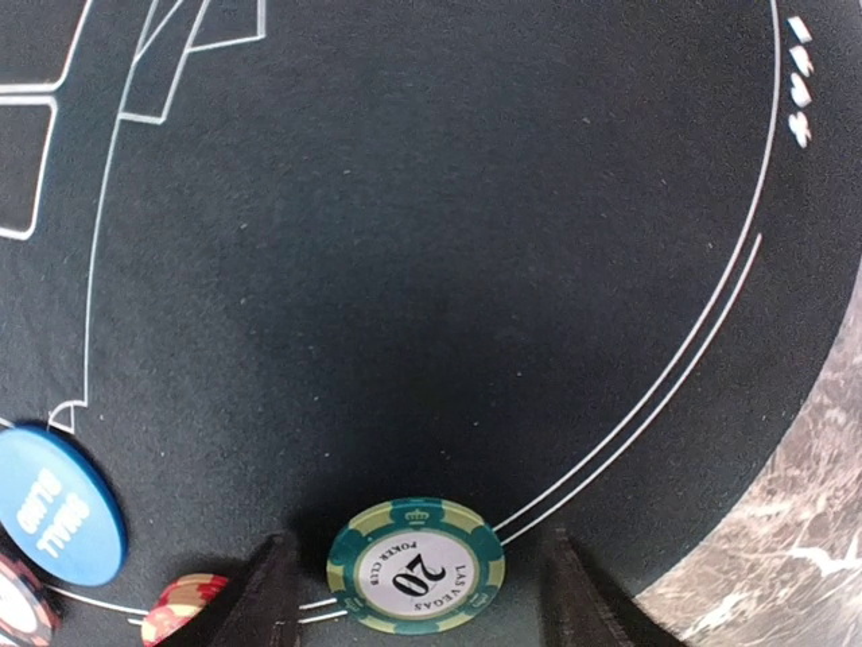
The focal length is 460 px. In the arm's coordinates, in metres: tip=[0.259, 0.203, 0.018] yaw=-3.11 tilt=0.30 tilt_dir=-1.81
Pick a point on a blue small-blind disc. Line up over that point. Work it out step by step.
Blue small-blind disc: at (53, 507)
Where the gripper would land: (420, 558)
Gap right in the image: about -0.095 m
Gap up in the image: about 0.006 m
Image right, in the arm's axes = (cos(yaw), sin(yaw)) = (cos(-3.11), sin(-3.11)) = (-1.000, -0.032)
Image up, in the arm's axes = (-sin(yaw), cos(yaw)) = (0.032, -1.000)
Move = gap right * image right + gap up * image up = -0.095 * (-1.000, -0.032) + 0.006 * (0.032, -1.000) = (0.095, -0.003) m
Target = tip + move = (0.259, 0.203) + (0.095, -0.003) = (0.354, 0.200) m
Length of the move = sqrt(0.095^2 + (-0.003)^2) = 0.095 m
Lined up to begin with (within 0.02 m)? 0.095 >= 0.02, so no
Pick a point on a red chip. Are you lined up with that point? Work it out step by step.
Red chip: at (182, 601)
Where the gripper would land: (420, 558)
Gap right in the image: about -0.056 m
Gap up in the image: about -0.011 m
Image right, in the arm's axes = (cos(yaw), sin(yaw)) = (cos(-3.11), sin(-3.11)) = (-1.000, -0.032)
Image up, in the arm's axes = (-sin(yaw), cos(yaw)) = (0.032, -1.000)
Move = gap right * image right + gap up * image up = -0.056 * (-1.000, -0.032) + (-0.011) * (0.032, -1.000) = (0.056, 0.013) m
Target = tip + move = (0.259, 0.203) + (0.056, 0.013) = (0.315, 0.216) m
Length of the move = sqrt(0.056^2 + 0.013^2) = 0.057 m
Lined up (within 0.02 m)? 0.057 >= 0.02, so no
